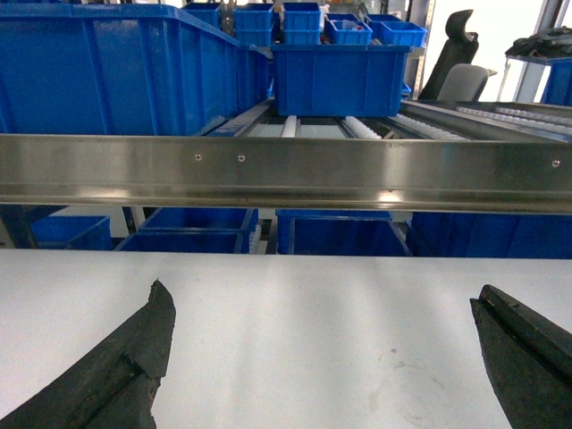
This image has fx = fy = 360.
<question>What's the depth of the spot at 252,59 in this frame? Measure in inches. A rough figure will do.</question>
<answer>37</answer>
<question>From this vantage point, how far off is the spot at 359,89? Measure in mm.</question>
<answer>928</answer>
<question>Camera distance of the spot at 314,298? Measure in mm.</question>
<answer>483</answer>
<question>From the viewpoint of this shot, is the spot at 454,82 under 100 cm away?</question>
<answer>no</answer>
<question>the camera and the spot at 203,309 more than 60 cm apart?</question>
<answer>no</answer>
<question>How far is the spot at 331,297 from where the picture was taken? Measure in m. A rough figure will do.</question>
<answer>0.49</answer>
